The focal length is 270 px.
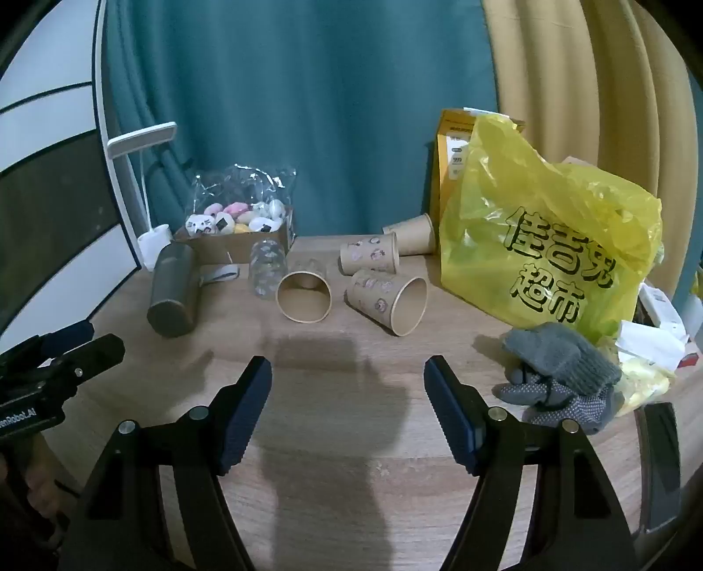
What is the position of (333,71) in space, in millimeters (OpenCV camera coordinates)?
(-29, -399, 384)

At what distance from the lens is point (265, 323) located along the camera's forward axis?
0.360 metres

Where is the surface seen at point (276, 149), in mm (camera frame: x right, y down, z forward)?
(-149, -283, 491)

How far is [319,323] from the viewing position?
355 mm

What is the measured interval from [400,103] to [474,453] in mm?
496

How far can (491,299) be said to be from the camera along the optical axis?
0.328 meters

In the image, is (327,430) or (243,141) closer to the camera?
(327,430)

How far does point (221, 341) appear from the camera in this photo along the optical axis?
33.3 centimetres

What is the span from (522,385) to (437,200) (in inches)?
13.42

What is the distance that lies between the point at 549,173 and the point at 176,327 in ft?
1.661

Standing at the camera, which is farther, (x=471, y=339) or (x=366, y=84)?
(x=366, y=84)

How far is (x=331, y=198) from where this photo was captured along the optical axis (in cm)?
55.8

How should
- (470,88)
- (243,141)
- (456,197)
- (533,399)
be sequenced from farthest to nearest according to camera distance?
(243,141), (470,88), (456,197), (533,399)

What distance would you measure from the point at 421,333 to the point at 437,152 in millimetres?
295

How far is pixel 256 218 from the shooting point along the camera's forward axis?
0.495 meters

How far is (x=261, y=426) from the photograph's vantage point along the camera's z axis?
23.2 cm

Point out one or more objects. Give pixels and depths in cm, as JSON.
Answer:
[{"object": "glossy yellow plastic bag", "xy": [549, 246], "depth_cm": 27.3}, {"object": "wood-grain tabletop", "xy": [333, 439], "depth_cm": 22.0}]

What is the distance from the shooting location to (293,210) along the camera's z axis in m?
0.550
